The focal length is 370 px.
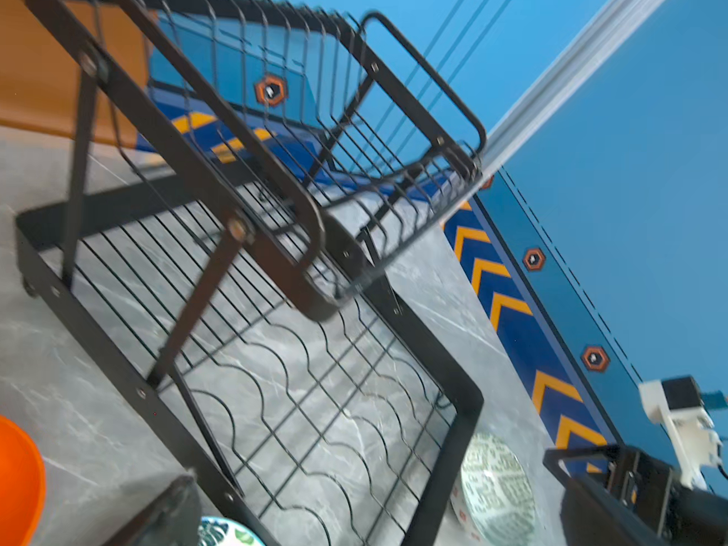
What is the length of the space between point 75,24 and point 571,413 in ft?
2.547

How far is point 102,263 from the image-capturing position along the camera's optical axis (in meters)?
0.373

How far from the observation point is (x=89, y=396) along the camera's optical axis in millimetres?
312

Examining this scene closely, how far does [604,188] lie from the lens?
61.4 cm

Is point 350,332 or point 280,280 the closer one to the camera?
point 280,280

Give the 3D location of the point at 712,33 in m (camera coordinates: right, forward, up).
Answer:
(0.496, 0.509, 0.318)

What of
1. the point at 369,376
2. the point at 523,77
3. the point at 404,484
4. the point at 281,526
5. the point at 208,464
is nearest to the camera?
the point at 208,464

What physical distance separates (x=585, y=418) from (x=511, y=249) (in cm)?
32.1

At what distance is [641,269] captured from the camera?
1.880 feet

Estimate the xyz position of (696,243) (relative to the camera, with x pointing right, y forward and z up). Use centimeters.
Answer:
(48.9, 52.1, 4.0)

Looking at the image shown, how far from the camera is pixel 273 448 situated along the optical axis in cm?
36.4

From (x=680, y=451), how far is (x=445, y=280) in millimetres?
421

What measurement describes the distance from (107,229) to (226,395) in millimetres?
196

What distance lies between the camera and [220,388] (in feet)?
1.210

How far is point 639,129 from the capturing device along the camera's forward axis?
57.7 cm

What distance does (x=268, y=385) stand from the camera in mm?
395

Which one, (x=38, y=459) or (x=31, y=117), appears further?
(x=31, y=117)

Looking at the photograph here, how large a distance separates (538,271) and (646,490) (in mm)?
464

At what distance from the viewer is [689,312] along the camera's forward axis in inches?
20.68

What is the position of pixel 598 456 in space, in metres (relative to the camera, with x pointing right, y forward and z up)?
(0.206, 0.311, -0.151)

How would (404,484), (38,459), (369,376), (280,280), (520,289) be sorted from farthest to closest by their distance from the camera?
(520,289) → (369,376) → (404,484) → (38,459) → (280,280)

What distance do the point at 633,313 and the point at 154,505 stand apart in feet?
2.285

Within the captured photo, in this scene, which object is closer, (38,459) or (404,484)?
(38,459)
